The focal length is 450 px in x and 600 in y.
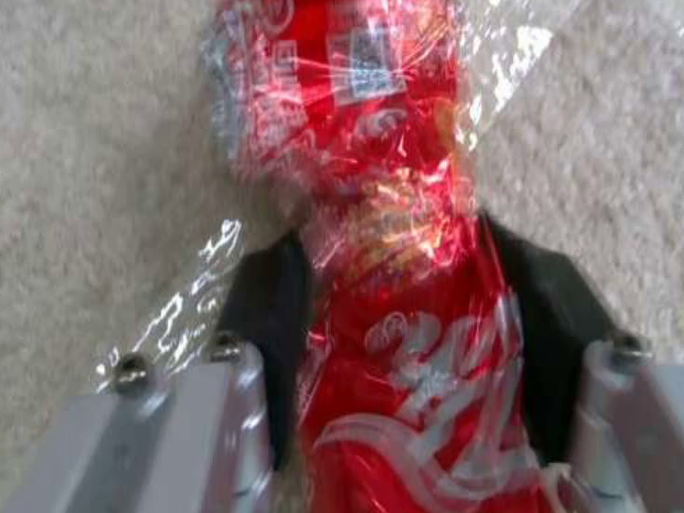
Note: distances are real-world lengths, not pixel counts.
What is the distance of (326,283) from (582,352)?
2.15 inches

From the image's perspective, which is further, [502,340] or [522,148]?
[522,148]

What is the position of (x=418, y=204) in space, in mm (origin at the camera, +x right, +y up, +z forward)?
(18, 9, 103)

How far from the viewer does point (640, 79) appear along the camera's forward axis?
0.523 feet

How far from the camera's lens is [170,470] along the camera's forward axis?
0.061 meters

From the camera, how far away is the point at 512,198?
0.501ft

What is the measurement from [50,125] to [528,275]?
0.129 metres

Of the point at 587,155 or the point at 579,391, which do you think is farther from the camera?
the point at 587,155

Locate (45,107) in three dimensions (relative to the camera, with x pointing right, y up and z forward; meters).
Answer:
(-0.083, 0.031, 0.129)

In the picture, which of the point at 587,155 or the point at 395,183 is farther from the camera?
the point at 587,155

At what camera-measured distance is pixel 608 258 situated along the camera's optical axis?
14.7 centimetres

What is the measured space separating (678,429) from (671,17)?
0.519 ft

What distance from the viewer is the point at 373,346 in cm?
10.3

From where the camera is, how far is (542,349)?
91 mm

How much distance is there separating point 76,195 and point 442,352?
0.103 m

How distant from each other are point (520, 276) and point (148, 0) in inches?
4.78

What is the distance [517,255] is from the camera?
4.08 inches

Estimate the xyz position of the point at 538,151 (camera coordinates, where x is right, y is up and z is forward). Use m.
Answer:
(0.069, 0.028, 0.155)

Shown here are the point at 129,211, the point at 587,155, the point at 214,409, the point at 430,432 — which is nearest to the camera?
the point at 214,409

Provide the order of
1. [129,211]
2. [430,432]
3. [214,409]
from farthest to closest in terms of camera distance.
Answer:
[129,211] → [430,432] → [214,409]

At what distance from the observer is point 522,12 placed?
161 millimetres

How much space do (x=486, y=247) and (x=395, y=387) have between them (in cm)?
3.3

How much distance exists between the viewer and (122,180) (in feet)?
0.423
